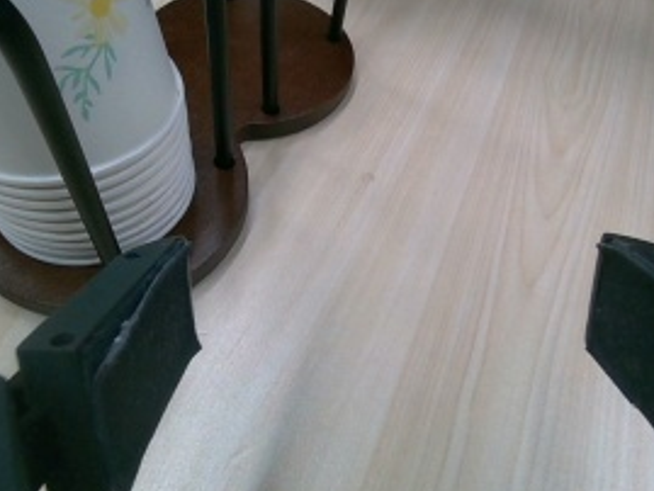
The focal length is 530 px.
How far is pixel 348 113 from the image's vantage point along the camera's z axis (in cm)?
25.5

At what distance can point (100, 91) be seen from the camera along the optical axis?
0.134 meters

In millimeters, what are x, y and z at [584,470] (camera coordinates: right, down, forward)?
(85, 74, 173)

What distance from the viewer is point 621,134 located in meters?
0.269

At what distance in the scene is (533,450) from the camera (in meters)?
0.175

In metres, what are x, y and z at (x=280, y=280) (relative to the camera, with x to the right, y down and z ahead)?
(-0.017, 0.013, 0.200)

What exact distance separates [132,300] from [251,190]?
150mm

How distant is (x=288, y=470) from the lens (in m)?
0.164

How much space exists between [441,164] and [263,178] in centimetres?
8.2

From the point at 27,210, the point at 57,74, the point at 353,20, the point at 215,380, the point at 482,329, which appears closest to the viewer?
the point at 57,74

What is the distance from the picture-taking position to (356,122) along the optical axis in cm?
25.2

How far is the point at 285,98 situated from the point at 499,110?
11.2 centimetres

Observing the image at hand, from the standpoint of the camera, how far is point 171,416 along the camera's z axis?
16.9 centimetres

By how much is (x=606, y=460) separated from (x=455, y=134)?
153 millimetres

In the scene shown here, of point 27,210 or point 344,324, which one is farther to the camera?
point 344,324

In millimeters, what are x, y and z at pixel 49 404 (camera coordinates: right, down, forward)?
(-33, 19, 64)

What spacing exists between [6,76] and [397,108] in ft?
0.592

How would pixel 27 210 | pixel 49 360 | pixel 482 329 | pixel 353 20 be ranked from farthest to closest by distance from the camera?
pixel 353 20 > pixel 482 329 > pixel 27 210 > pixel 49 360

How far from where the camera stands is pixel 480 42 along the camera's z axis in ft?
0.987

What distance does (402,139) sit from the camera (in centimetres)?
24.9

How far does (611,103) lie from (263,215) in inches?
8.10

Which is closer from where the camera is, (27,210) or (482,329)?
(27,210)

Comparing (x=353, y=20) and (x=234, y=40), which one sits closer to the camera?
(x=234, y=40)
